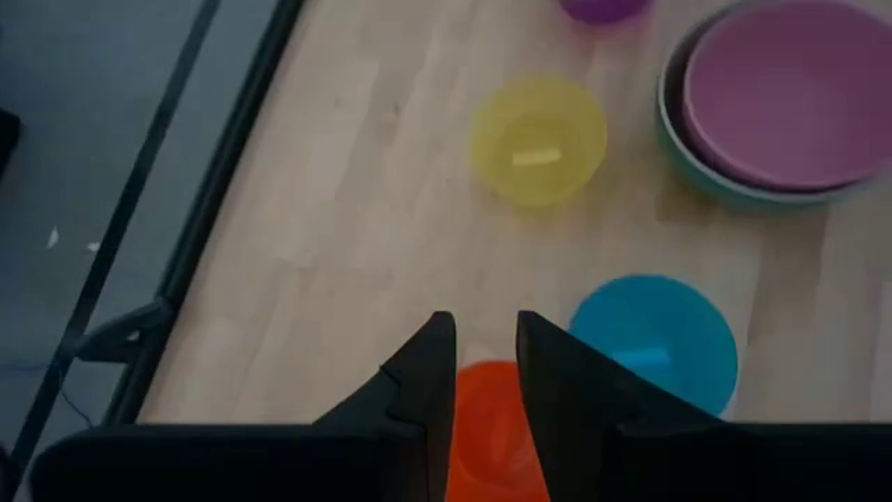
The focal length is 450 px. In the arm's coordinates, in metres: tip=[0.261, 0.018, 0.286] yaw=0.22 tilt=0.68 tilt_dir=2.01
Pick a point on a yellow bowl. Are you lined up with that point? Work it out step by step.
Yellow bowl: pixel (540, 124)
Where the gripper would land if lowered vertically: (523, 381)
Error right in the picture ≈ 0.028 m
Error up in the picture ≈ 0.237 m
Picture right, in the arm's axes = (cos(yaw), sin(yaw)) = (cos(0.22), sin(0.22)) = (0.976, 0.218)
Picture up, in the arm's axes = (-sin(yaw), cos(yaw)) = (-0.218, 0.976)
Move = error right · picture right + error up · picture up = 0.028 · (0.976, 0.218) + 0.237 · (-0.218, 0.976) = (-0.024, 0.237) m
Target = tip + move = (0.261, 0.018) + (-0.024, 0.237) = (0.237, 0.255) m
Length of the move = √((-0.024)² + 0.237²) = 0.238 m
Lined up (within 0.02 m)? 0.238 ≥ 0.02, so no
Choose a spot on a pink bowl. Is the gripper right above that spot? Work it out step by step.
Pink bowl: pixel (788, 78)
Where the gripper would land if lowered vertically: (523, 381)
Error right in the picture ≈ 0.205 m
Error up in the picture ≈ 0.208 m
Picture right, in the arm's axes = (cos(yaw), sin(yaw)) = (cos(0.22), sin(0.22)) = (0.976, 0.218)
Picture up, in the arm's axes = (-sin(yaw), cos(yaw)) = (-0.218, 0.976)
Move = error right · picture right + error up · picture up = 0.205 · (0.976, 0.218) + 0.208 · (-0.218, 0.976) = (0.155, 0.248) m
Target = tip + move = (0.261, 0.018) + (0.155, 0.248) = (0.416, 0.266) m
Length of the move = √(0.155² + 0.248²) = 0.292 m
Lined up (within 0.02 m)? 0.292 ≥ 0.02, so no
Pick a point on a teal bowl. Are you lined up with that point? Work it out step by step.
Teal bowl: pixel (747, 197)
Where the gripper would land if lowered vertically: (523, 381)
Error right in the picture ≈ 0.168 m
Error up in the picture ≈ 0.122 m
Picture right, in the arm's axes = (cos(yaw), sin(yaw)) = (cos(0.22), sin(0.22)) = (0.976, 0.218)
Picture up, in the arm's axes = (-sin(yaw), cos(yaw)) = (-0.218, 0.976)
Move = error right · picture right + error up · picture up = 0.168 · (0.976, 0.218) + 0.122 · (-0.218, 0.976) = (0.137, 0.156) m
Target = tip + move = (0.261, 0.018) + (0.137, 0.156) = (0.398, 0.174) m
Length of the move = √(0.137² + 0.156²) = 0.208 m
Lined up (within 0.02 m)? 0.208 ≥ 0.02, so no
